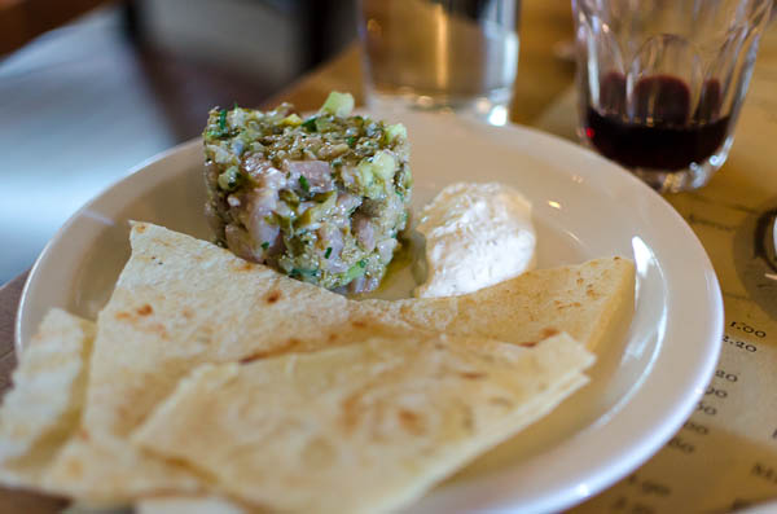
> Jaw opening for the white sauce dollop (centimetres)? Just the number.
4.3
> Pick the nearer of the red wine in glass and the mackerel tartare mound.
mackerel tartare mound
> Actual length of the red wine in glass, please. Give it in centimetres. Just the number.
6.1
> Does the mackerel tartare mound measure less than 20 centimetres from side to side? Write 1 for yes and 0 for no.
1
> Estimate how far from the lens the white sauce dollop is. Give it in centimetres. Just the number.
42.3
